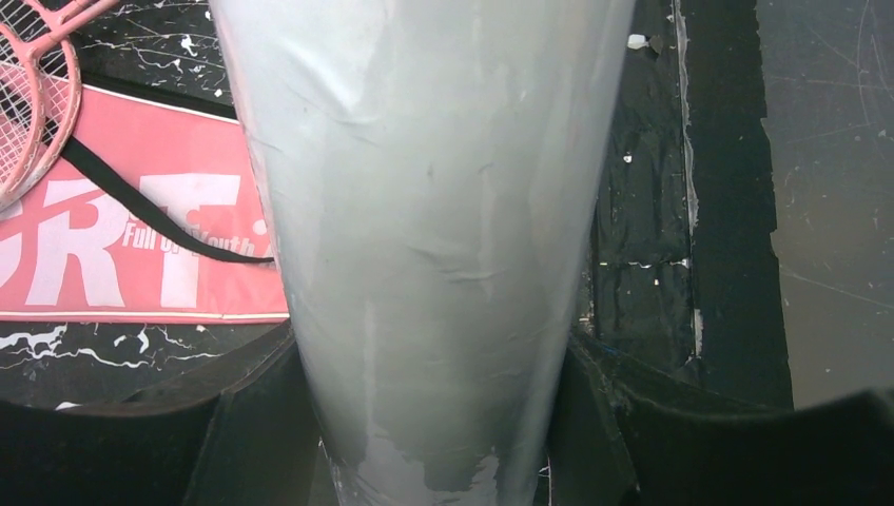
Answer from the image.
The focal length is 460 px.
If the racket at <38, 58> slides right in the image, does the sideways gap between it and the tube at <423, 108> get smaller? yes
Considering only the tube at <423, 108> and the racket at <38, 58>, is the racket at <38, 58> in the background or the foreground? the background
If the racket at <38, 58> were pushed straight away from the tube at <423, 108>, which way would it move from the camera's view, right or left? left
